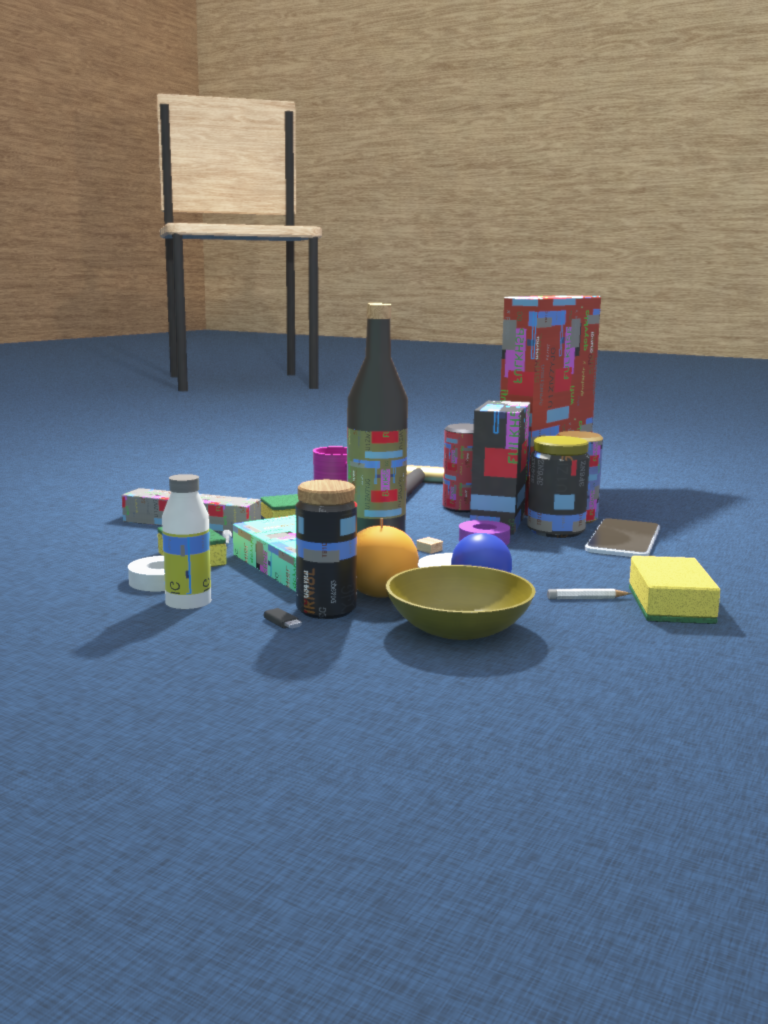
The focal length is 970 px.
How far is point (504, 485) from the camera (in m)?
1.280
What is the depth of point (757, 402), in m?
2.684
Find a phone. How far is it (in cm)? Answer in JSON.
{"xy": [623, 538], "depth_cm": 125.1}
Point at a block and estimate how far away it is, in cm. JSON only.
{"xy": [429, 545], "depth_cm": 120.0}
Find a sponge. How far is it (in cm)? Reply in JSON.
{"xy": [674, 590], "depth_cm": 96.5}
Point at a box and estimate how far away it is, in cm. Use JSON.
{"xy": [500, 462], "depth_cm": 127.5}
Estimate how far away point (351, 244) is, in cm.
498.0
